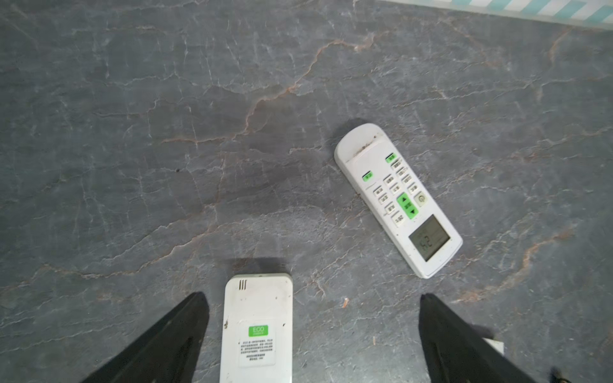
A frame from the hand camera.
Question: How far ahead of your fingertips is the face-down remote at (257, 328), counting only the way the gripper faces?
a. 0.043m
b. 0.025m
Answer: a

Question: Exercise: find the lateral displacement from the fingertips to the face-down remote at (257, 328).
a. left 0.041m
b. right 0.041m
Answer: a

